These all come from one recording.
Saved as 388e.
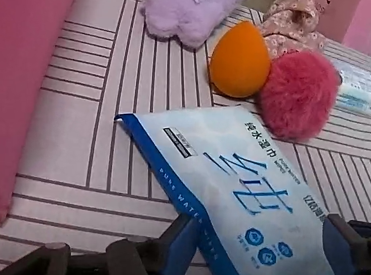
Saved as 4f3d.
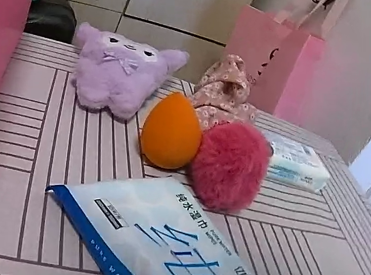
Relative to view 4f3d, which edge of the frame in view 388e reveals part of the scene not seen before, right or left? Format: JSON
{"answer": "left"}
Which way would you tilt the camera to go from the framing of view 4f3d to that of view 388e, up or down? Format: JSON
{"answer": "down"}
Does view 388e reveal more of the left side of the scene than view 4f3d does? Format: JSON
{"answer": "yes"}
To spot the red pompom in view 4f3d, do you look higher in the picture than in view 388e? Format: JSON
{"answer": "no"}
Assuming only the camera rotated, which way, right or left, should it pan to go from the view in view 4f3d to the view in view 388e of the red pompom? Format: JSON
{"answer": "left"}
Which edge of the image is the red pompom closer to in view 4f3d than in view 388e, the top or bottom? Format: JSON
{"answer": "bottom"}
